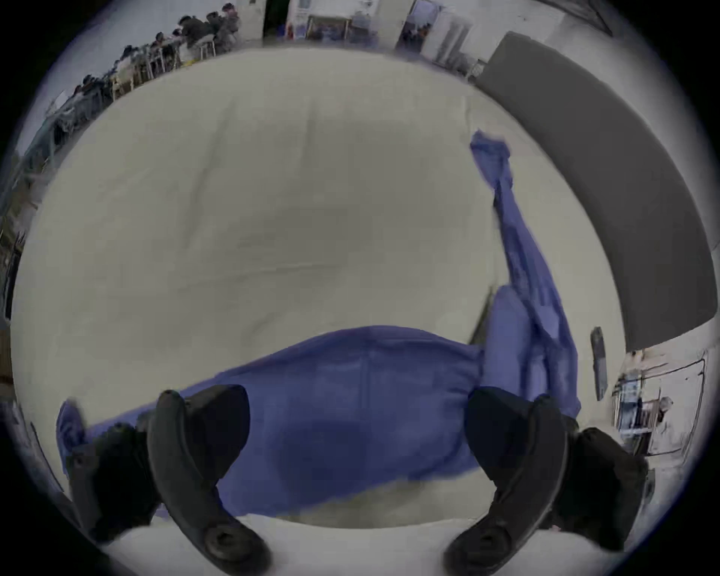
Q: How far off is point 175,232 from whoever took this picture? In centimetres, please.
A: 14.9
